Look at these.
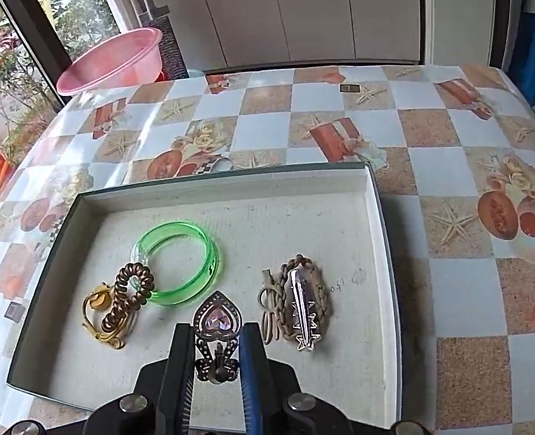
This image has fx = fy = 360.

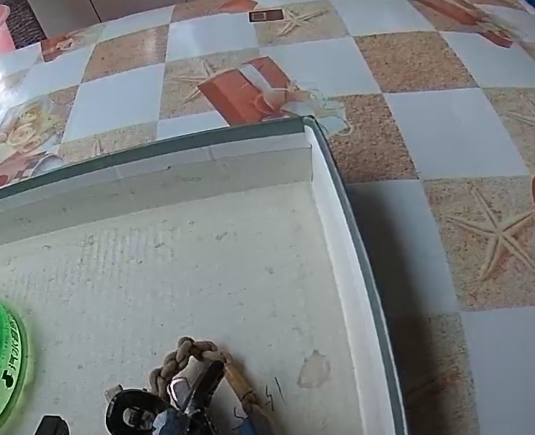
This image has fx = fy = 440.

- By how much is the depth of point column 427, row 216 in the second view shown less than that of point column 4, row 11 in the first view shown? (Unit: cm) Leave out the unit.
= 61.8
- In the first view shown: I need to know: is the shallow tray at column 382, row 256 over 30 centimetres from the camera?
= no
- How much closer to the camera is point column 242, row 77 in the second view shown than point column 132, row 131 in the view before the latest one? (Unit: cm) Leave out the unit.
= 19.2
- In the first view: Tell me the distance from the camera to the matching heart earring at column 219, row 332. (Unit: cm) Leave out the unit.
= 12.1
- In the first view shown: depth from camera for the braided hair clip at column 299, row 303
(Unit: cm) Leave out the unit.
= 24.5
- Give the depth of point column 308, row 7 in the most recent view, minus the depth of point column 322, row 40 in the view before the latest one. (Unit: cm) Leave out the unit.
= -105.7
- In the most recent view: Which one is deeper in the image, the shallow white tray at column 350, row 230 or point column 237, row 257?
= point column 237, row 257
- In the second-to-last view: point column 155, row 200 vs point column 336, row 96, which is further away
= point column 336, row 96
